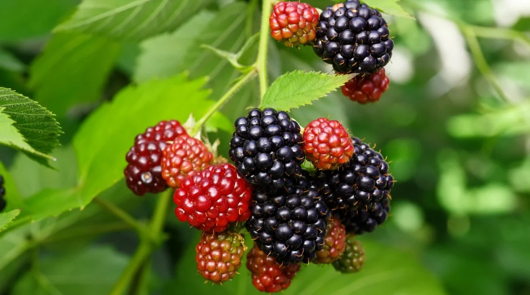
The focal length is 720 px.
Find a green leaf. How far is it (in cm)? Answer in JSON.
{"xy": [301, 88], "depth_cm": 19.5}
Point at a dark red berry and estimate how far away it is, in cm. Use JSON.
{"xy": [213, 198], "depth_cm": 19.3}
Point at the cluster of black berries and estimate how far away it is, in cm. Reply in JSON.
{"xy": [278, 186], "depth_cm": 19.0}
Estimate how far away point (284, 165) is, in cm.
19.0
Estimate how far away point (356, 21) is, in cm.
19.9
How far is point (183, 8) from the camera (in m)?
0.246
